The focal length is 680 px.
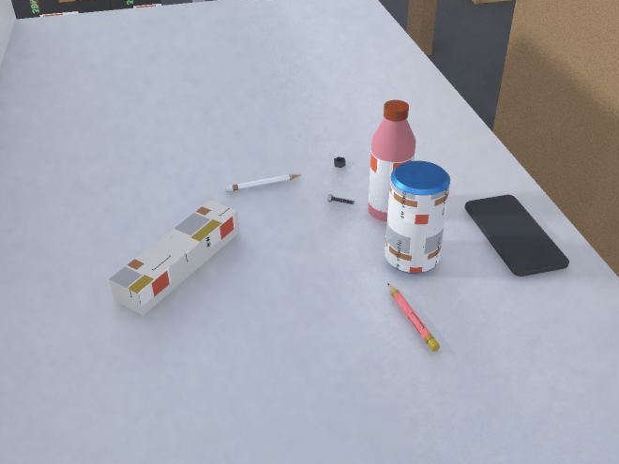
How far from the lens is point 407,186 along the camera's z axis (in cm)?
74.8

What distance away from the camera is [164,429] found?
64.7cm

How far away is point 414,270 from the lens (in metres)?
0.810

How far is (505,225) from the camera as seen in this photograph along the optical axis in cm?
87.7

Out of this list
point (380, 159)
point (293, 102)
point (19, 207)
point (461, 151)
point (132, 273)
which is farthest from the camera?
point (293, 102)

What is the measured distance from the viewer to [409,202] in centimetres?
75.2

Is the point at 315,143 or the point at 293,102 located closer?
the point at 315,143

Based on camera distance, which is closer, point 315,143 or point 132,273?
point 132,273

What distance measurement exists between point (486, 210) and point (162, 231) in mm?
425

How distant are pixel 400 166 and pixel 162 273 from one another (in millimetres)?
297

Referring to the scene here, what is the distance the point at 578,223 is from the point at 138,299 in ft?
4.758

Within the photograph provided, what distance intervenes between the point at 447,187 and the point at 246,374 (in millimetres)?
298

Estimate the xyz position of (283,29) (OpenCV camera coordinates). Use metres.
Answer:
(-0.054, -0.421, 1.416)

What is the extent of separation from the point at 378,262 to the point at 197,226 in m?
0.226

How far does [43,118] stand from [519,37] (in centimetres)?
144.9

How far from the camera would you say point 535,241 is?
0.851 meters

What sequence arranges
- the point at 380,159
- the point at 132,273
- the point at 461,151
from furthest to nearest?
the point at 461,151
the point at 380,159
the point at 132,273

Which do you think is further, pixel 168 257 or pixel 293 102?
pixel 293 102

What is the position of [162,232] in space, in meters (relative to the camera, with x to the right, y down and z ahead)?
(-0.192, 0.000, 0.886)

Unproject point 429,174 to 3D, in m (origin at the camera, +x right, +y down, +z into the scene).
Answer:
(0.133, -0.064, 0.765)

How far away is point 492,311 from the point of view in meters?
0.767

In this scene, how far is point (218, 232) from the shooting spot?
0.841m

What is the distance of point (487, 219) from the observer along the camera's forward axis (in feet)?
2.908
